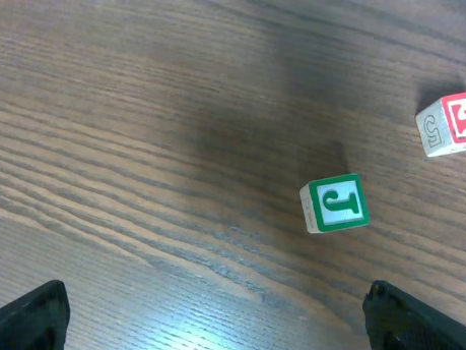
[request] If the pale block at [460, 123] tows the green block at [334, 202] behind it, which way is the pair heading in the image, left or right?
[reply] Right.
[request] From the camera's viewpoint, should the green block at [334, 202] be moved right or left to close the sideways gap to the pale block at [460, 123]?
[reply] Right.
